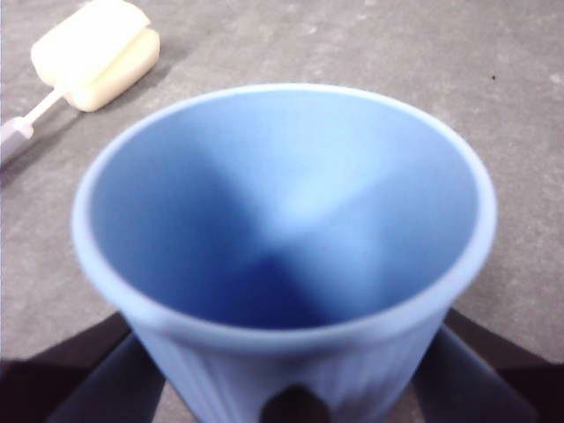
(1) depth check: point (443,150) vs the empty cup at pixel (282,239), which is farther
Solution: The empty cup at pixel (282,239)
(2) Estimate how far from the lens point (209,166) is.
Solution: About 10.5 cm
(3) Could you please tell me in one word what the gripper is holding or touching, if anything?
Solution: Cup
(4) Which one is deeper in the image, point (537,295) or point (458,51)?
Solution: Point (458,51)
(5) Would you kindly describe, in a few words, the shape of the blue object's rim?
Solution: Round, like a circle
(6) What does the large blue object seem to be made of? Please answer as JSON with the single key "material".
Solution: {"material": "plastic"}
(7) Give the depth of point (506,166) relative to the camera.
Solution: About 21.6 cm
